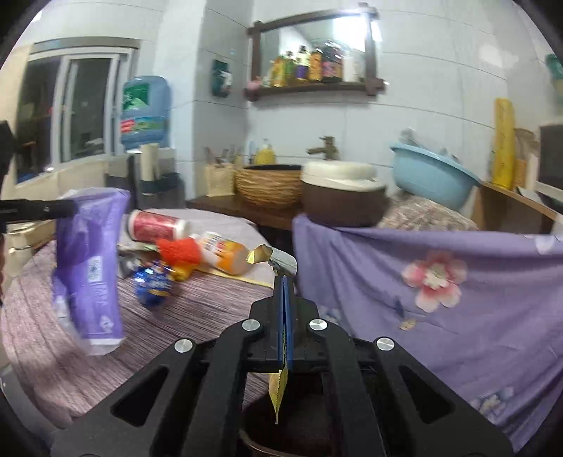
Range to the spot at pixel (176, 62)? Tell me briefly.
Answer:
Somewhere near 80.8 centimeters.
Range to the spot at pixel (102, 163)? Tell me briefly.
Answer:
Somewhere near 87.3 centimeters.
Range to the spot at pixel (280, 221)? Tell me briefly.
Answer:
Somewhere near 69.8 centimeters.
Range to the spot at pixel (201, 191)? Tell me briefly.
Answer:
Somewhere near 102.4 centimeters.
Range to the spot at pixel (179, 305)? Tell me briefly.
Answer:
Somewhere near 30.3 centimeters.
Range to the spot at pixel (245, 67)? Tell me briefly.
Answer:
Somewhere near 102.6 centimeters.
